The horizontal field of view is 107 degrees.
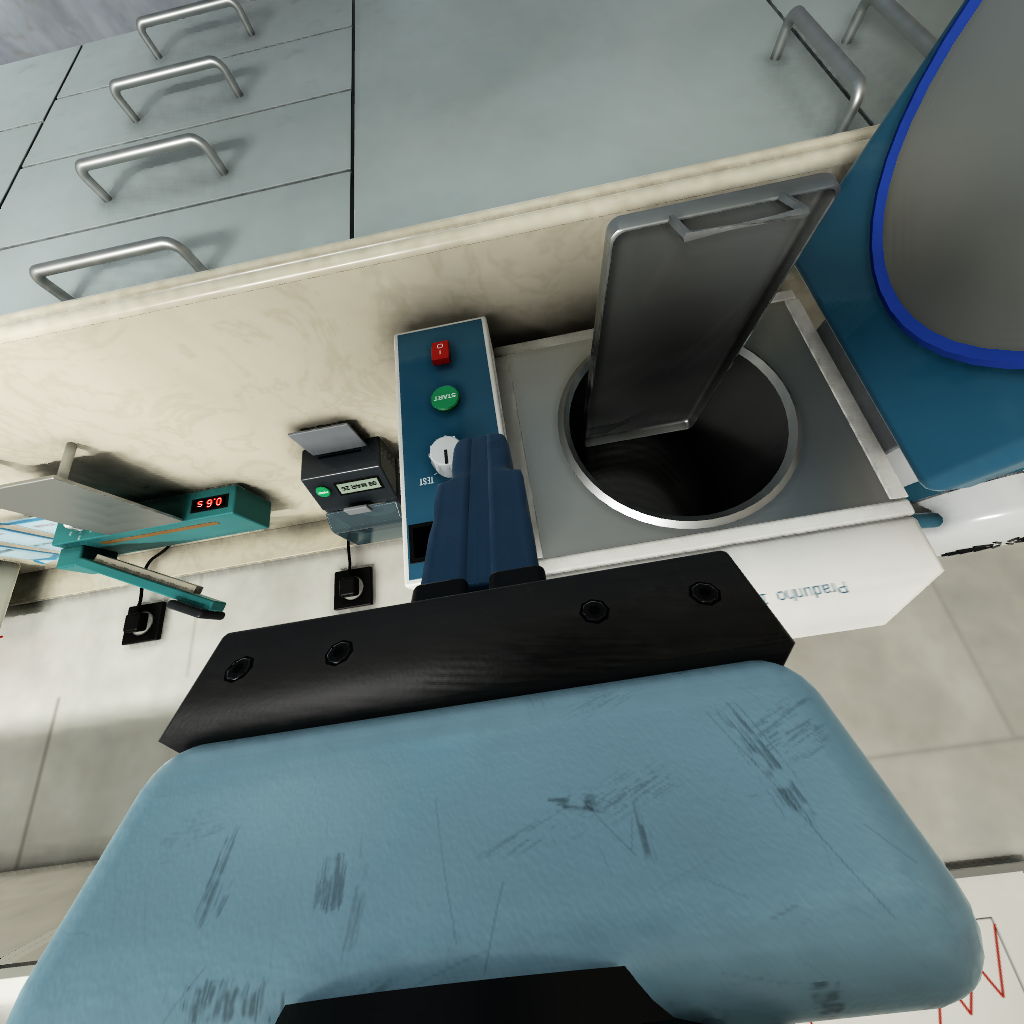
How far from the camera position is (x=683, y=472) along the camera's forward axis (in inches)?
24.32

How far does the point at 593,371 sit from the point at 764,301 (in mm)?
152

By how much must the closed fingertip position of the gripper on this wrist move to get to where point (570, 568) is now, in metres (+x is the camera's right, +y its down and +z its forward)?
(0.063, 0.069, 0.189)

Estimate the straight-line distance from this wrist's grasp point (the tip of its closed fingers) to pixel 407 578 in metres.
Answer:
0.19

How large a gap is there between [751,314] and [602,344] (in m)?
0.14

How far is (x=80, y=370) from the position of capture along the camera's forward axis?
1.344 feet

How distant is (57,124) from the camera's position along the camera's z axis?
57.6 centimetres

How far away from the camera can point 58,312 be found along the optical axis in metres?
0.37

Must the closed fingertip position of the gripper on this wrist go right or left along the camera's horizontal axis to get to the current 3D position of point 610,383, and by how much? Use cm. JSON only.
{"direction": "right", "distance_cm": 11.8}

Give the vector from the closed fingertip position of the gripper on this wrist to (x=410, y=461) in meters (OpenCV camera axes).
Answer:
(-0.082, -0.028, 0.191)

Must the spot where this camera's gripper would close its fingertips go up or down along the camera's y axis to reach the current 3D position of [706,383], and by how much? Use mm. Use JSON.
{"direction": "up", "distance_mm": 132}

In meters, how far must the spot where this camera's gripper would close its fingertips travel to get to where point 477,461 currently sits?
0.02

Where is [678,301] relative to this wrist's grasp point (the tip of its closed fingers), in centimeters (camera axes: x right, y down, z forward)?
(15.3, -16.2, 17.2)

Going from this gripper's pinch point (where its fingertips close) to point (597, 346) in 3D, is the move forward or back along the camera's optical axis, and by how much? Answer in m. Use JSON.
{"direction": "forward", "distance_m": 0.189}

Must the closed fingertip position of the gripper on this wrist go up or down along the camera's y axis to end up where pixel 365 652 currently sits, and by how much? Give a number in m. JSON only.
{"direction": "down", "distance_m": 0.042}

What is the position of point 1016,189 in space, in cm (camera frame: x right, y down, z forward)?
(28.1, -17.9, 21.0)

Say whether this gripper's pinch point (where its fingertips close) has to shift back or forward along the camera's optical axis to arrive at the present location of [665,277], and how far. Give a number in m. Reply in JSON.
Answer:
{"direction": "forward", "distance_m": 0.148}

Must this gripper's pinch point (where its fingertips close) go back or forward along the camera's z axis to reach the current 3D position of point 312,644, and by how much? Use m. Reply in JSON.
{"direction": "back", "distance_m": 0.086}

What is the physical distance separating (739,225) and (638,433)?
0.29 meters

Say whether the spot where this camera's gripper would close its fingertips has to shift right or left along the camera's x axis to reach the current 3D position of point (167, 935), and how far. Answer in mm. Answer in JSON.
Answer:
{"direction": "left", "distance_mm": 25}
